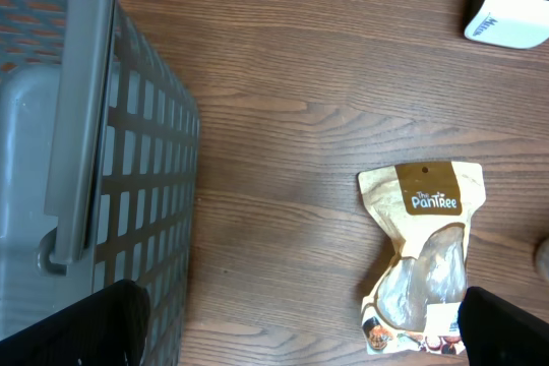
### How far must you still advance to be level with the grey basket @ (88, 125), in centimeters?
7.1 cm

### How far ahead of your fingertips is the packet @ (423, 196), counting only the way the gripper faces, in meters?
0.260 m

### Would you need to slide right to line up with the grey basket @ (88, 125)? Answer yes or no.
no

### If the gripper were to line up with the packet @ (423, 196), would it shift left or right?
right

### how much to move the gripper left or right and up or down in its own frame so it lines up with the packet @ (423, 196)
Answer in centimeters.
13.8 cm to the right, 10.5 cm down

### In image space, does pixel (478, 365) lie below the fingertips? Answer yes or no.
yes

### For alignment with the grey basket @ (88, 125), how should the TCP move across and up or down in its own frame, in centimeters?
9.3 cm to the left, 3.2 cm up

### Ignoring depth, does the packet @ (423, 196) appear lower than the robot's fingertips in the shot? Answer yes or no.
no

